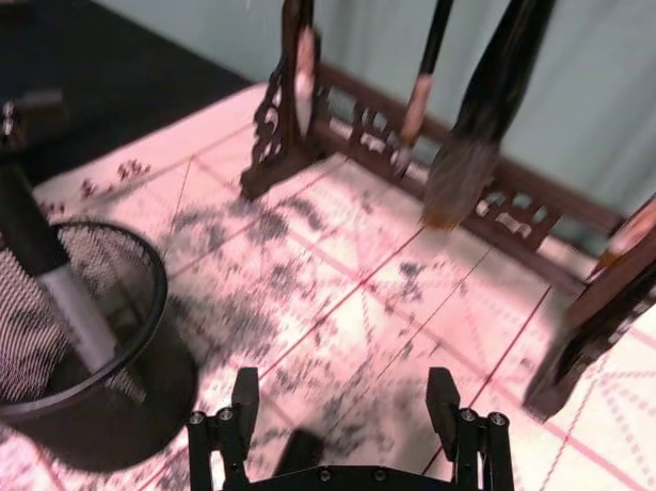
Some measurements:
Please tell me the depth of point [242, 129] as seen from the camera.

40.0 centimetres

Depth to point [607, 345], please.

20.5 centimetres

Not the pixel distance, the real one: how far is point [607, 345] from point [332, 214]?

20.1 centimetres

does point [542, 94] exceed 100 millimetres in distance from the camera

yes

